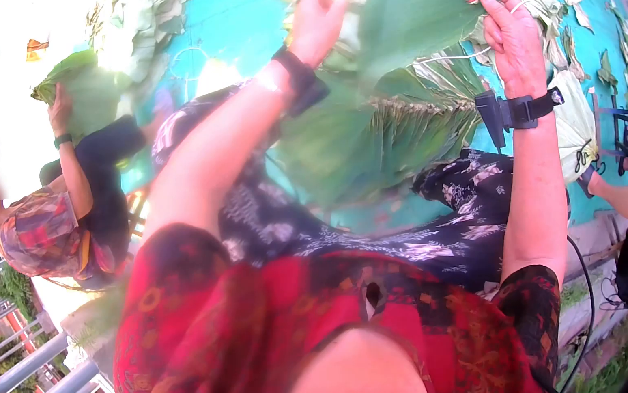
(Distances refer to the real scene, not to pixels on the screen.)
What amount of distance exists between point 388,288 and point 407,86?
49.3 centimetres

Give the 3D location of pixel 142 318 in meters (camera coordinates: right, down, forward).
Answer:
(-0.130, 0.097, 0.142)

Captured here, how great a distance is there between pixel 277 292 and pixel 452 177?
1.525ft

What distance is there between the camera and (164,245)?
0.19 metres

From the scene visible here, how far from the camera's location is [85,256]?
0.52 meters

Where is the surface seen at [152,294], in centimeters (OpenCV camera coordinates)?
(-12.9, 8.2, 16.1)

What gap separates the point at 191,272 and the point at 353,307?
151mm

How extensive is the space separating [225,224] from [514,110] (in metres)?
0.42

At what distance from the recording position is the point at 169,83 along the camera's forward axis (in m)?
0.82

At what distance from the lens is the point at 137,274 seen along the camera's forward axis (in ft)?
0.58

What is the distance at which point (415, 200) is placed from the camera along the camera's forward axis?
0.77 meters

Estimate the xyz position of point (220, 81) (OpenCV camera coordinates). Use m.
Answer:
(-0.327, -0.401, 0.767)

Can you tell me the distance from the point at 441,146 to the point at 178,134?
607 millimetres

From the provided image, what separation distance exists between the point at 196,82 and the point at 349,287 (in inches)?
35.64

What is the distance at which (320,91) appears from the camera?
32.6cm

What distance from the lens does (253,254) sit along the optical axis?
385 mm

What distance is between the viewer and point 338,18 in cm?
27.8

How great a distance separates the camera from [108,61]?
31.77 inches
